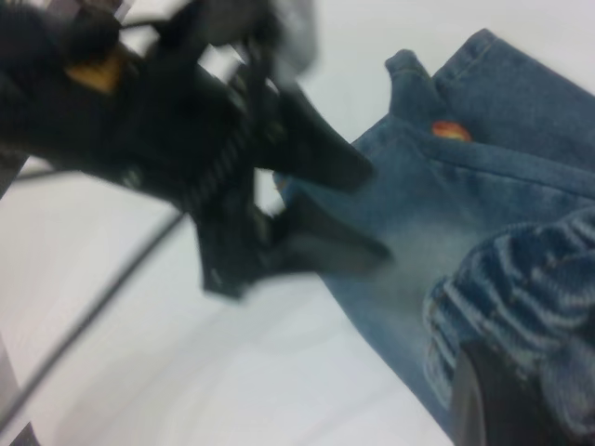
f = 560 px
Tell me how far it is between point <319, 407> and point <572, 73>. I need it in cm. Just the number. 28.7
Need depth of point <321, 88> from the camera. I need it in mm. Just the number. 543
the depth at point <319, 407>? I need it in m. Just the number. 0.396
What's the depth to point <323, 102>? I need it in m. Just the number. 0.532
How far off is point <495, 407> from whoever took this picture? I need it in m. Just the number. 0.095
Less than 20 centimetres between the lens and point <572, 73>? no
